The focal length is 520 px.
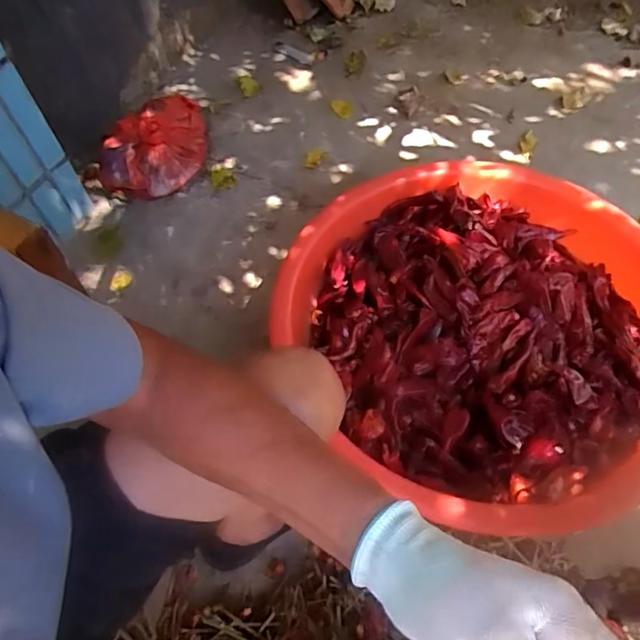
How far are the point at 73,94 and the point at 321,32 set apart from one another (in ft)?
2.169

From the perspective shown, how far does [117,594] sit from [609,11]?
1681 mm

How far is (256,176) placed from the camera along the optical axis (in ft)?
3.828

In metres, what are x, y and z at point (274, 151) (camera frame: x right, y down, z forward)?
(-0.104, -0.387, 1.191)

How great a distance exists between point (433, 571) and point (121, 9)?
1.354 metres

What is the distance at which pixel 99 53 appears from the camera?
117.7 cm

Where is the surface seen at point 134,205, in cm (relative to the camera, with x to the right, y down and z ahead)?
(-41.0, -25.2, 114.2)

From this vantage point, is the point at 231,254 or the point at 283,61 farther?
the point at 283,61

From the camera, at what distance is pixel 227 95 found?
128.5cm

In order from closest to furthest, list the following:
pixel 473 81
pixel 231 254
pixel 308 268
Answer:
pixel 308 268, pixel 231 254, pixel 473 81

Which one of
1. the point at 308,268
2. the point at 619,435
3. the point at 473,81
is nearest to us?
the point at 619,435

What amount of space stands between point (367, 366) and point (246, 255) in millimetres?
464

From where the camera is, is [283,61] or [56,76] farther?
[283,61]

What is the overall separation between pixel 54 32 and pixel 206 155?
39.2 cm

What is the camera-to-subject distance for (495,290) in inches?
29.60

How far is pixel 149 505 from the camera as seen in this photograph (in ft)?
1.395

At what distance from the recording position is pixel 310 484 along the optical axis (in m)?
0.311

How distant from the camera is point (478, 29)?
1.359 m

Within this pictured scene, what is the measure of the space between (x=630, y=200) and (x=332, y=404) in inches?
37.00

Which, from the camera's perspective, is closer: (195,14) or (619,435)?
(619,435)

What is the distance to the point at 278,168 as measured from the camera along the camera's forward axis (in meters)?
1.175

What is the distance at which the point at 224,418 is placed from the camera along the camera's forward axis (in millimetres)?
341

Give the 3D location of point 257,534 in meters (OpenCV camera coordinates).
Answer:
(-0.083, 0.287, 0.694)
